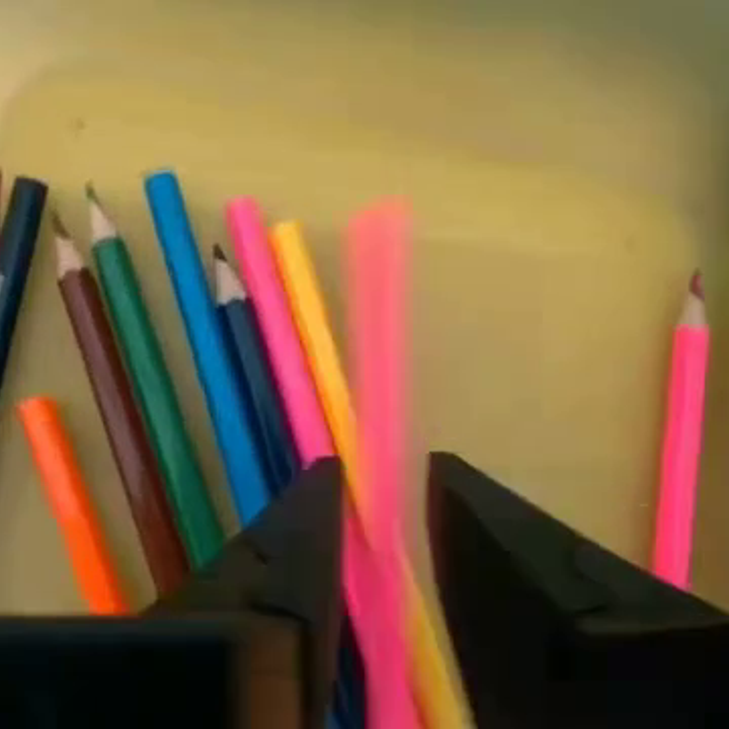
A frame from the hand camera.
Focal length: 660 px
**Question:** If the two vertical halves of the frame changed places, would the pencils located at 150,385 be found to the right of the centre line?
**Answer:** yes

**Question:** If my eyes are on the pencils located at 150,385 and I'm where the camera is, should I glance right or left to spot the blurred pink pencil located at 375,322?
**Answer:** right

